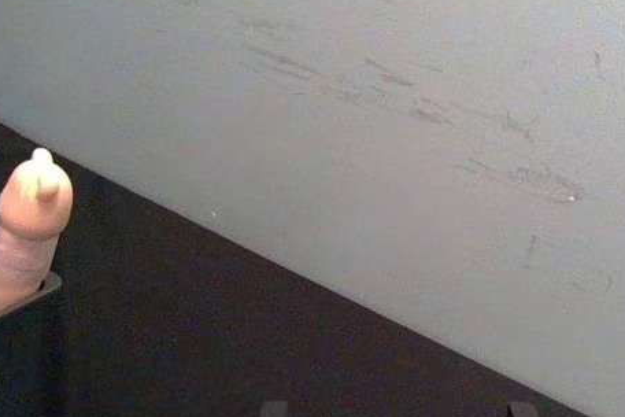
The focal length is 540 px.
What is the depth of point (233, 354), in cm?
35.2
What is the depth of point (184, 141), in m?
0.458
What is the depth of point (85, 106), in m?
0.475
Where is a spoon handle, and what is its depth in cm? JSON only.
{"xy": [32, 228], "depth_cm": 14.1}
